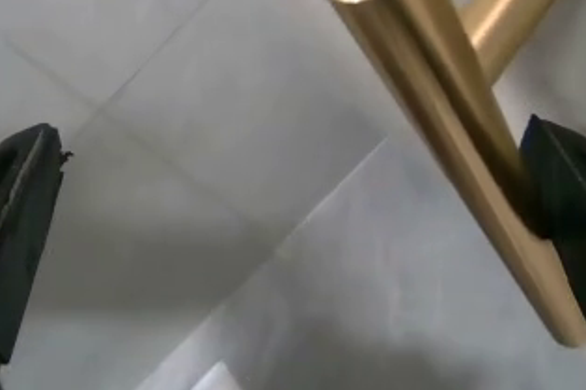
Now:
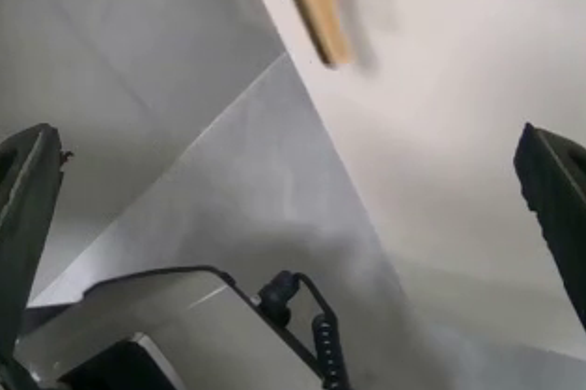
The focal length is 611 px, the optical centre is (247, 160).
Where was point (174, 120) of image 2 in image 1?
[268, 215]
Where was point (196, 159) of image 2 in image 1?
[294, 252]
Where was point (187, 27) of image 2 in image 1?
[278, 125]
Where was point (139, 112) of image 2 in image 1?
[228, 215]
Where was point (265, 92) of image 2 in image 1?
[370, 180]
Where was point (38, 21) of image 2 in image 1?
[112, 148]
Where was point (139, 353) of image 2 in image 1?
out of view
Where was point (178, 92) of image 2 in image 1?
[271, 189]
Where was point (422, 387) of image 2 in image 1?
out of view
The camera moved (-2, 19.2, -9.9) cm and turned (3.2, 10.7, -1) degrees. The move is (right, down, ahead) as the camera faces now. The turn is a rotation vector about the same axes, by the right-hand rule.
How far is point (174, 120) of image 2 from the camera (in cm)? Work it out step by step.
Same point in image 1: (268, 215)
Lens distortion: small
Corrected for the turn = (268, 215) rotated by (-3.2, -10.7, 1) degrees = (152, 250)
Disparity in y = 250 - 120 = 130 px
Pixels from centre = 250 - 160 = 90 px
Depth = (focal length · move down - pixels from centre · move ahead) / disparity = (611 · 19.2 - 90 · (-9.9)) / 130 = (11731.2 - (-891)) / 130 = 12622.2 / 130 = 97.1 cm
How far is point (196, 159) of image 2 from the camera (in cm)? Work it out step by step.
Same point in image 1: (294, 252)
Lens distortion: small
Corrected for the turn = (294, 252) rotated by (-3.2, -10.7, 1) degrees = (177, 288)
Disparity in y = 288 - 159 = 129 px
Pixels from centre = 288 - 160 = 128 px
Depth = (focal length · move down - pixels from centre · move ahead) / disparity = (611 · 19.2 - 128 · (-9.9)) / 129 = (11731.2 - (-1267.2)) / 129 = 12998.4 / 129 = 100.8 cm
